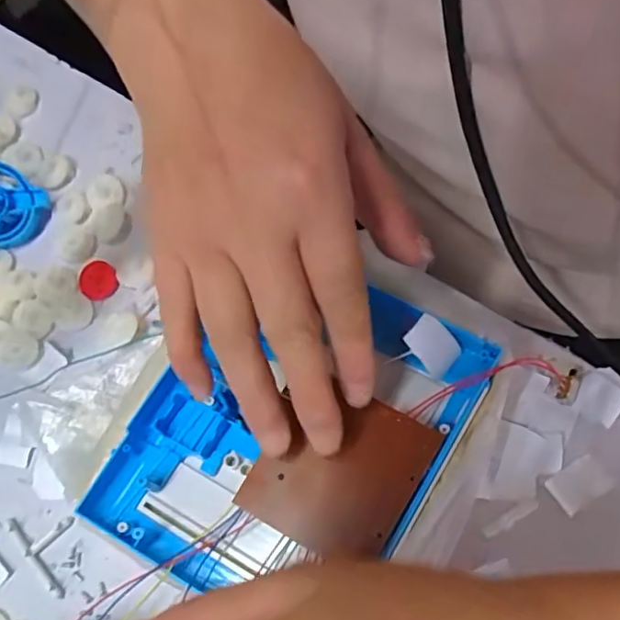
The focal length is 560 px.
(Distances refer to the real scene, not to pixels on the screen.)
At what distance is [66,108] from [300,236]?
11.09 inches

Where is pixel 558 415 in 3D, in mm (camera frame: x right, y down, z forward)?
(128, 56, 278)

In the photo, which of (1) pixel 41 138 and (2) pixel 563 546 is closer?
(2) pixel 563 546

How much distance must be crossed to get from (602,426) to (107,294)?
0.284 m

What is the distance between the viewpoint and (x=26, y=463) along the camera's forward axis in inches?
11.93

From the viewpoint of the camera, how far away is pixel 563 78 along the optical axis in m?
0.215

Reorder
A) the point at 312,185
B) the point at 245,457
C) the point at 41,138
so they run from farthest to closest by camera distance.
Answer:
1. the point at 41,138
2. the point at 245,457
3. the point at 312,185

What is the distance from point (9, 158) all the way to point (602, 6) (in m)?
0.342

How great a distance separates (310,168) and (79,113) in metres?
0.265

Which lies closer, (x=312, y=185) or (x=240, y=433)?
(x=312, y=185)

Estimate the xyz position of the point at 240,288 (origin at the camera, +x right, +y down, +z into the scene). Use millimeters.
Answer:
(-24, -4, 210)

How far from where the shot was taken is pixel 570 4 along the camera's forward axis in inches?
8.12

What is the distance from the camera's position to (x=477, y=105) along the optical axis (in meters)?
0.239

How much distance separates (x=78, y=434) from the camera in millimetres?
291

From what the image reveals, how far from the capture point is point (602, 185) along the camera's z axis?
0.227m

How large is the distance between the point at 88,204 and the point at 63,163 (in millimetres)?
36

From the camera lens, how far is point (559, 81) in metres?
0.216

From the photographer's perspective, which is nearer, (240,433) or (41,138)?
(240,433)

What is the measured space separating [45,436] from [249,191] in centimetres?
18.0

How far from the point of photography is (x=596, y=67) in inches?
8.09

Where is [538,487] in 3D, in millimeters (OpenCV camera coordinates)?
(115, 89, 261)

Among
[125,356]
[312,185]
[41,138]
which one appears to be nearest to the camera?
[312,185]

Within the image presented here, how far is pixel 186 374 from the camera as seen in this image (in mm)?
234
